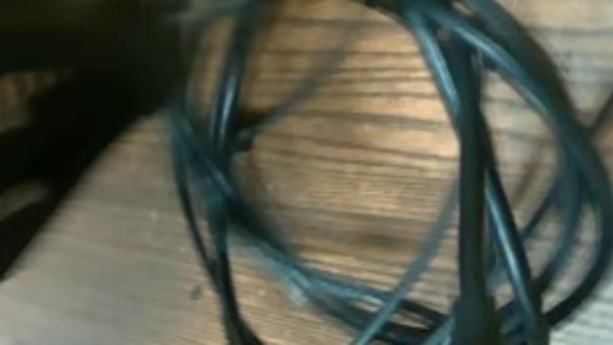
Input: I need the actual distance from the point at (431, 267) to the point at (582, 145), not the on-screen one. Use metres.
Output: 0.068 m
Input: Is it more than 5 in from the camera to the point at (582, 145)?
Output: yes
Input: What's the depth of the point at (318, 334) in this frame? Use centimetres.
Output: 27.5 cm
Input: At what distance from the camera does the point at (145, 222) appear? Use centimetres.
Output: 31.5 cm
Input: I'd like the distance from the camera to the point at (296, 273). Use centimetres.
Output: 26.8 cm
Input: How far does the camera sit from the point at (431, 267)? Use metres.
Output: 0.241 m
